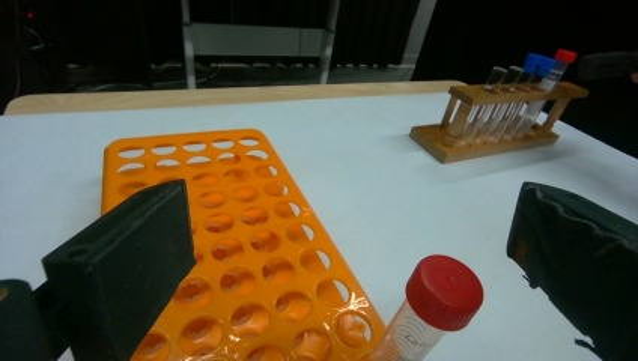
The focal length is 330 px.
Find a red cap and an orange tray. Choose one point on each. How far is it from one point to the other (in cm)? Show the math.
Red cap: pixel (444, 289), depth ≈ 9.5 cm
Orange tray: pixel (268, 304), depth ≈ 16.2 cm
Offset in the image plane ≈ 6.8 cm
Depth offset = 16.2 - 9.5 = 6.7 cm
Straight-line distance = √(offset in the image plane² + depth offset²) = √(6.8² + 6.7²) = 9.5 cm
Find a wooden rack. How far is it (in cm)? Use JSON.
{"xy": [437, 137], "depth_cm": 41.8}
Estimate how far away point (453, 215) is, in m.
0.32
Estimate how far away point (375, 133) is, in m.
0.43
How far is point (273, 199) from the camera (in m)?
0.23
